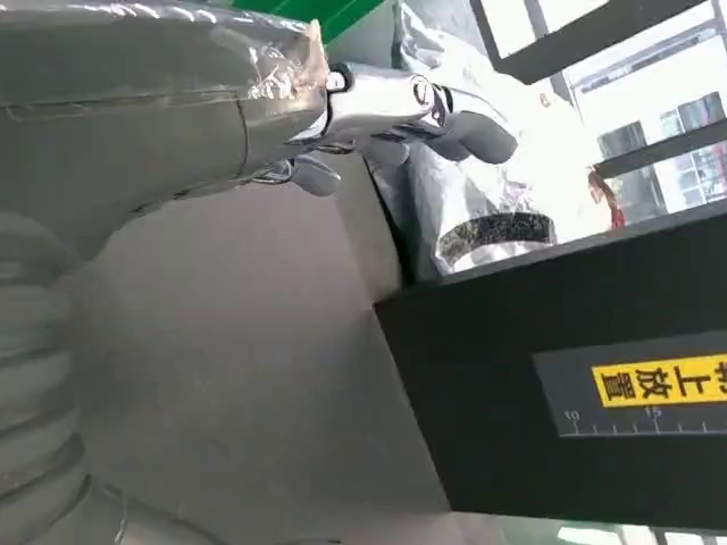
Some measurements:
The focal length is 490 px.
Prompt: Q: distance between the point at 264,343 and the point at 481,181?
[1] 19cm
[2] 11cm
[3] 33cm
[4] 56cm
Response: 1

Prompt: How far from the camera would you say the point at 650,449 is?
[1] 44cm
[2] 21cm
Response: 2

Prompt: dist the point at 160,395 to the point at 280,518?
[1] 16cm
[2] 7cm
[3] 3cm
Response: 2

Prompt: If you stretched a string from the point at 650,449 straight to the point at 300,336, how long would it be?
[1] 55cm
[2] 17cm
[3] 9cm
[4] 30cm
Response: 2

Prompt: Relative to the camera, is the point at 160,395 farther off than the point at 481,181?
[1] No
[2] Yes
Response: 1

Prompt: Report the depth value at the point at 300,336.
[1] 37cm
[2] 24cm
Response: 2

